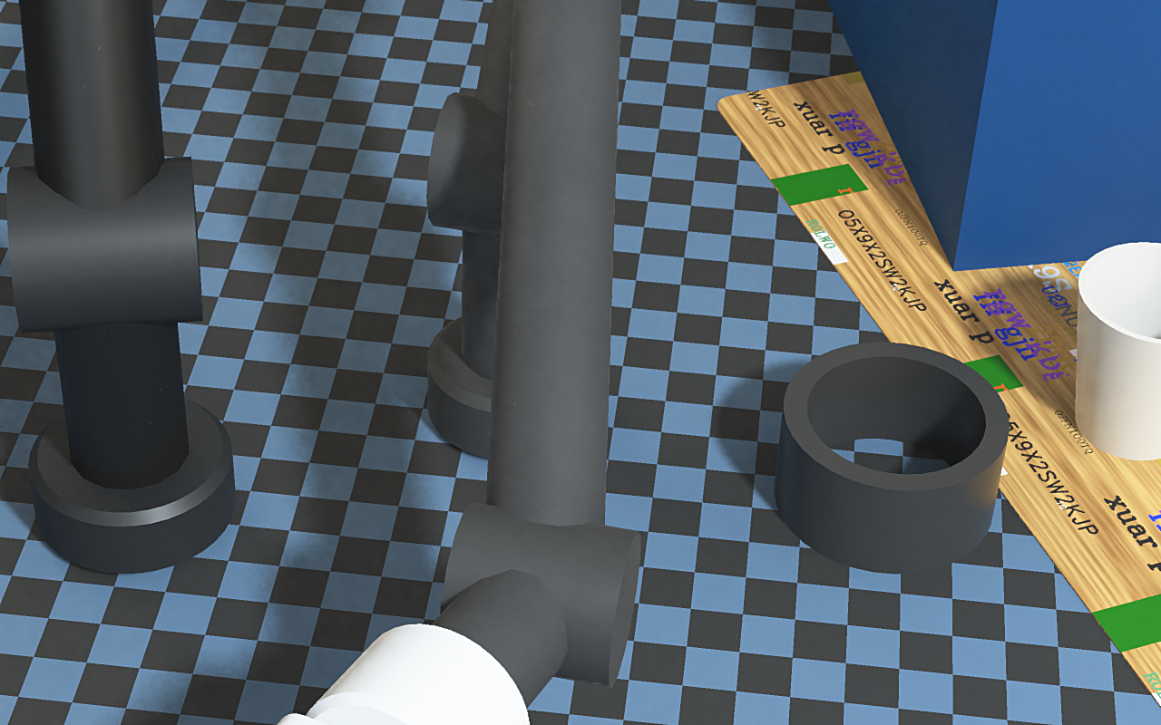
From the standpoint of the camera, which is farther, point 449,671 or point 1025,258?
point 1025,258

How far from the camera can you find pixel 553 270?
36.12 inches

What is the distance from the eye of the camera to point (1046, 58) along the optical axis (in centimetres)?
113.1

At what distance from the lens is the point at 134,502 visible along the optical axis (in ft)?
3.318

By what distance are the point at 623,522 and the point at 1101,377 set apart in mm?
218

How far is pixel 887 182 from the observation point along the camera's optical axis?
1260mm

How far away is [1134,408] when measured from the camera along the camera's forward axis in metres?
1.079

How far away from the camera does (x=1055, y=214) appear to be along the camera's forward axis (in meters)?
1.192

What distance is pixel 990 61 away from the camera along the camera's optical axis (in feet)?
3.696

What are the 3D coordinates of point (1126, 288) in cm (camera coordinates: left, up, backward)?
(-24.5, 3.3, -110.9)

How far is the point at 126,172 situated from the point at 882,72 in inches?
19.46

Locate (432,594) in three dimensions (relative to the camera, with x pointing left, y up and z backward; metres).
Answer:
(0.061, -0.096, -1.026)

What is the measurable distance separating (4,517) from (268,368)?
0.145 metres

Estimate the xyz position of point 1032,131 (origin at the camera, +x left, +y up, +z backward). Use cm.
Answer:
(-21.2, 10.8, -115.7)

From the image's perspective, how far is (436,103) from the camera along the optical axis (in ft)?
4.272

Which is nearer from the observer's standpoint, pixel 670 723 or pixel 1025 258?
pixel 670 723

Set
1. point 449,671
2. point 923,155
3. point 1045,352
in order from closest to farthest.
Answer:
point 449,671
point 1045,352
point 923,155

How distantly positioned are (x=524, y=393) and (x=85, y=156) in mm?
191

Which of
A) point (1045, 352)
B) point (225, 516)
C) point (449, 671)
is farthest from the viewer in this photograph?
point (1045, 352)

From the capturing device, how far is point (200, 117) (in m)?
1.285

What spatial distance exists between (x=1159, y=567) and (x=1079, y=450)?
7.7cm

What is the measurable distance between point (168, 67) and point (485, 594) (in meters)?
0.563
